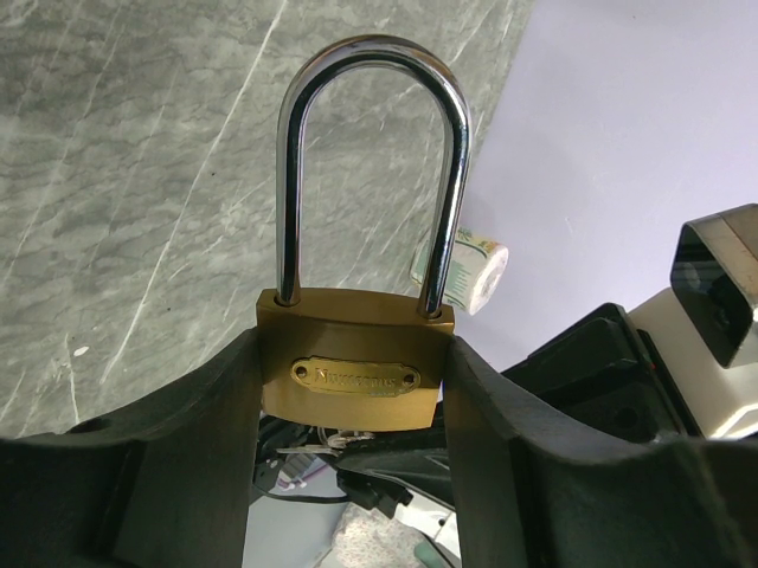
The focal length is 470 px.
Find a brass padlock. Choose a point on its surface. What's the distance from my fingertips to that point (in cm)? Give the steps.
Where the fingertips would meet: pixel (359, 342), depth: about 14.9 cm
Brass padlock: pixel (353, 360), depth: about 13.4 cm
Ahead = object depth - fingertip depth = 13.4 - 14.9 = -1.5 cm
Right of the fingertips: about -0.1 cm
Down from the fingertips: about 0.3 cm
Straight-line distance = sqrt(ahead^2 + right^2 + down^2) = sqrt((-1.5)^2 + (-0.1)^2 + 0.3^2) = 1.5 cm
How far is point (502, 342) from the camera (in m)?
0.733
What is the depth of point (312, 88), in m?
0.104
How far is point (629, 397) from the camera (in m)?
0.163
